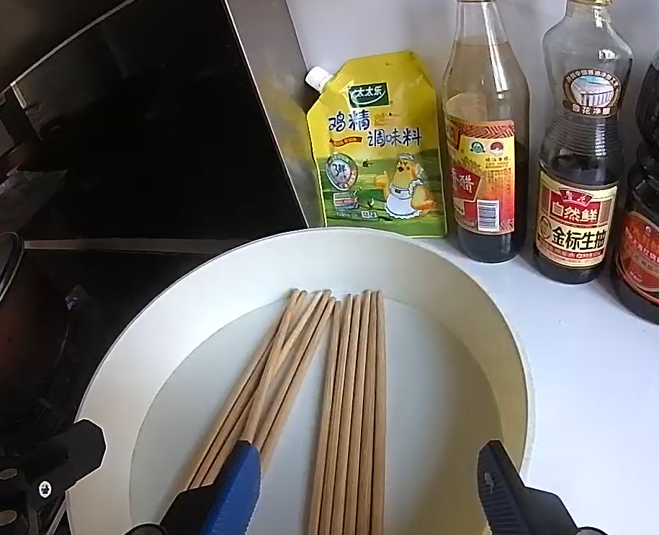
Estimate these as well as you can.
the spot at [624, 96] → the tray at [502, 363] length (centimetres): 19.7
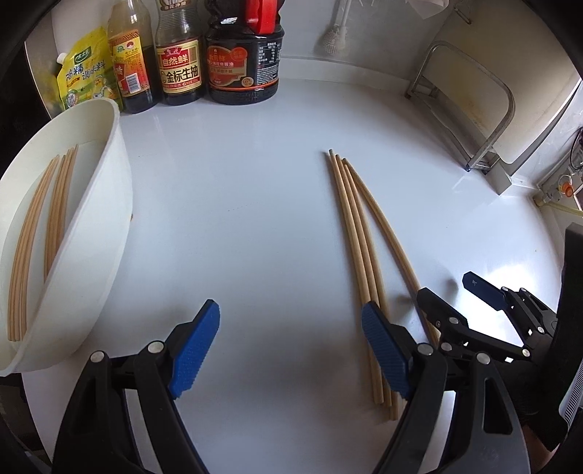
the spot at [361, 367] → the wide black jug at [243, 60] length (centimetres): 32.7
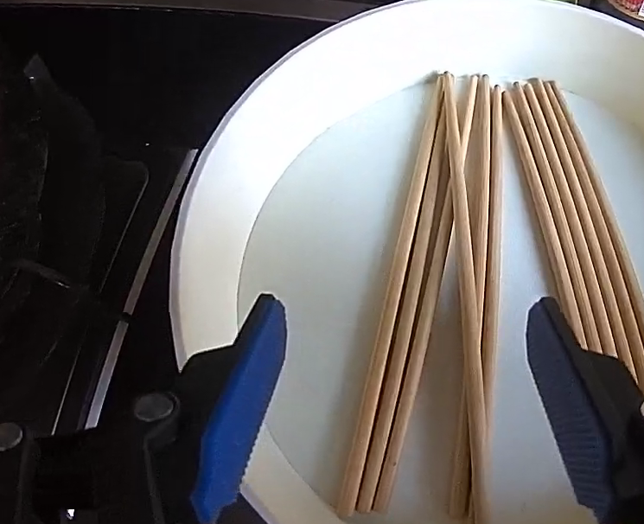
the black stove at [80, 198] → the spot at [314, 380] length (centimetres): 14.6
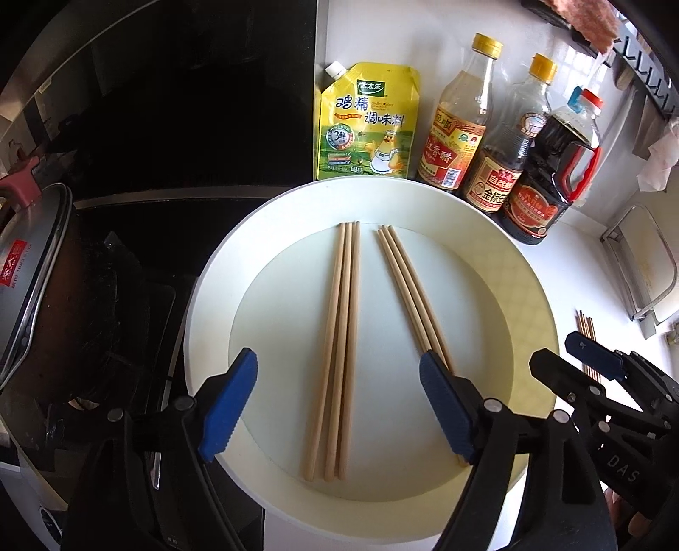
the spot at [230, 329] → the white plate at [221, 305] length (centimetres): 2.9
